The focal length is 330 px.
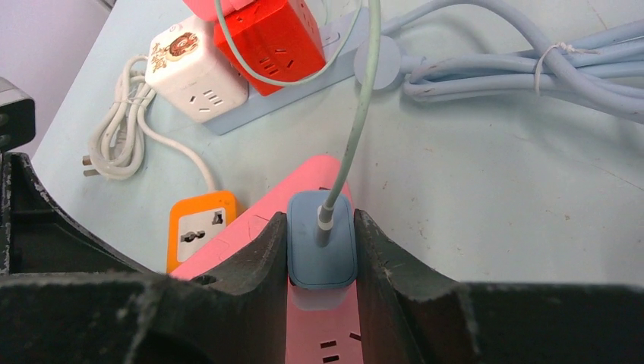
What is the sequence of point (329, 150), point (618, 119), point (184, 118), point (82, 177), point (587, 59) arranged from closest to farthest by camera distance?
point (587, 59), point (618, 119), point (329, 150), point (184, 118), point (82, 177)

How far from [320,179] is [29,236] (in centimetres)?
15.6

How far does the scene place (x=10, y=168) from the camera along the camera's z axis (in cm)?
17.1

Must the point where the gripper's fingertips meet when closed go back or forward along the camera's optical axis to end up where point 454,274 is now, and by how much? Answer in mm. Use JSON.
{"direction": "forward", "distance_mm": 29}

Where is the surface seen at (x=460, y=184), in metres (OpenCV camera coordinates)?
(0.082, 0.001, 0.198)

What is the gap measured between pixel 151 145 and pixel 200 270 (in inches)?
9.32

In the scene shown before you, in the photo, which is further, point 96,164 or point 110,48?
point 110,48

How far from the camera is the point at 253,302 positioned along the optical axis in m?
0.071

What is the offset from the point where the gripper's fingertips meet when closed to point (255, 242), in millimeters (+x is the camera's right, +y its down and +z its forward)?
(-22, 2, -42)

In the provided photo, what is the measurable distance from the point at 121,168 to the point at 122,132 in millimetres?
51

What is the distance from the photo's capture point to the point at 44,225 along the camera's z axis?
175mm

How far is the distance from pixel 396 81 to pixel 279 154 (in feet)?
0.352

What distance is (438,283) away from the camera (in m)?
0.073

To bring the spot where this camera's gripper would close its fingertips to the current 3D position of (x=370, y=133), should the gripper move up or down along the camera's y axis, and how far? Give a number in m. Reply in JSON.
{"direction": "up", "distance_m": 0.054}

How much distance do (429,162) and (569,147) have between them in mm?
76

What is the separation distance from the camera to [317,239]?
0.128 m

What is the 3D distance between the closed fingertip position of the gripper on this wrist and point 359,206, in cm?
7.5

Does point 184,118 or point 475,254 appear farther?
point 184,118

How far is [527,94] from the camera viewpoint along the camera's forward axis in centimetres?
20.4

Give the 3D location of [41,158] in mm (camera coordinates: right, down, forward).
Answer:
(-400, -36, 456)

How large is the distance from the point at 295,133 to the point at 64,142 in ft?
1.236

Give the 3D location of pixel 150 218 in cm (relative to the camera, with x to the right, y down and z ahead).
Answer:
(-16.3, 3.2, 30.4)

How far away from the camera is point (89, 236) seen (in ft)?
0.591

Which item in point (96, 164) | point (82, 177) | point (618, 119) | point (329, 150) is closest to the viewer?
point (618, 119)

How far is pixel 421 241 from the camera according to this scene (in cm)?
19.3

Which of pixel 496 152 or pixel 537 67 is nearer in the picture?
pixel 537 67

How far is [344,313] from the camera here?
6.13 inches
